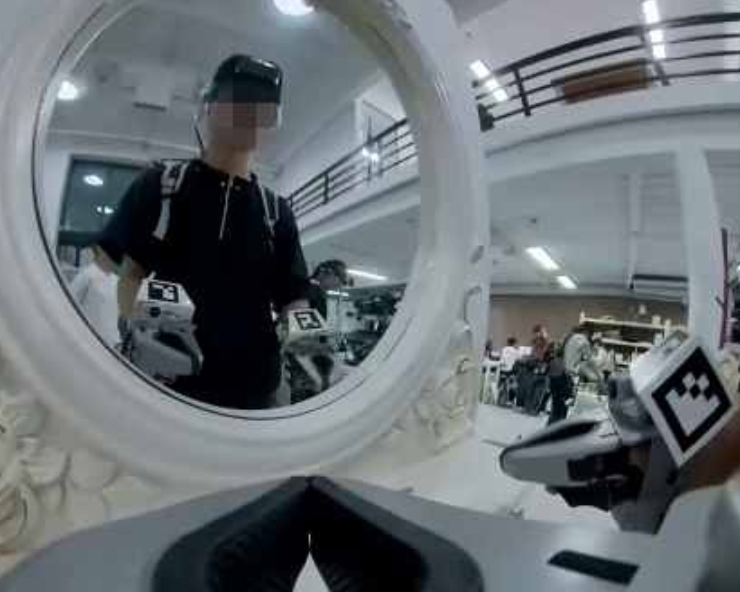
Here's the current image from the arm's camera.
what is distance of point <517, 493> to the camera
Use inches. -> Estimated at 11 inches.
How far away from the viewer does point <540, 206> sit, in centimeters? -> 298 centimeters or so.
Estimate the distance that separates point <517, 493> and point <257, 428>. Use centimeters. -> Roughly 33 centimeters.
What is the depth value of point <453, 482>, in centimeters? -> Point <453, 482> sits about 30 centimeters away.
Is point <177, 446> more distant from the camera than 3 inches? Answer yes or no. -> Yes
